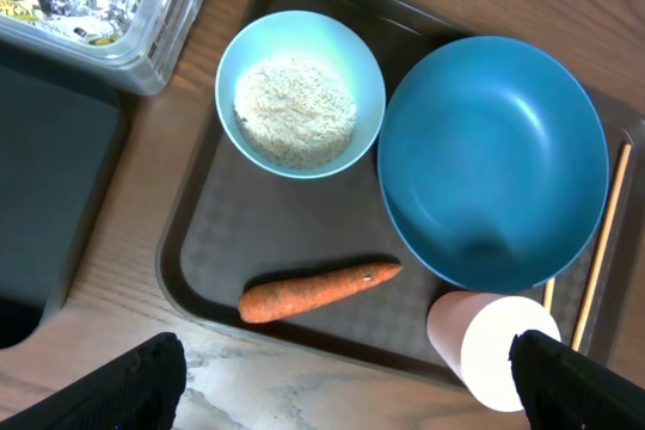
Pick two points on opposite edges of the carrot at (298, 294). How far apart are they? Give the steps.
True size ≈ 13.0 cm
Edge pixels: (239, 309), (400, 269)
Size in pixels = √((400 - 239)² + (309 - 269)²) = 166 px
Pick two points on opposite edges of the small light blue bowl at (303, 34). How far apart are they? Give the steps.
True size ≈ 12.1 cm
Edge pixels: (215, 94), (385, 94)
Size in pixels = 385 - 215 = 170 px
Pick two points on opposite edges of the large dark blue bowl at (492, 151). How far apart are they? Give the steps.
True size ≈ 20.0 cm
Edge pixels: (453, 44), (533, 285)
Size in pixels = √((533 - 453)² + (285 - 44)²) = 254 px
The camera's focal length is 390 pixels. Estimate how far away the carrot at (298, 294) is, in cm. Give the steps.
Depth = focal length × true size / size in pixels = 390 × 13.0 / 166 = 30.5 cm
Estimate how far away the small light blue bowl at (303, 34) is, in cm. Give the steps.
Depth = focal length × true size / size in pixels = 390 × 12.1 / 170 = 27.8 cm
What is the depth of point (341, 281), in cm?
30.0
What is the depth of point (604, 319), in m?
0.367
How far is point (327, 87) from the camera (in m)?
0.312
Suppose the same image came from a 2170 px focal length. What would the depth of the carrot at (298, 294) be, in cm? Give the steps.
Depth = focal length × true size / size in pixels = 2170 × 13.0 / 166 = 169.9 cm
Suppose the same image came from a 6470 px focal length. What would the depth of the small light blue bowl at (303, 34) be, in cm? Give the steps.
Depth = focal length × true size / size in pixels = 6470 × 12.1 / 170 = 460.5 cm
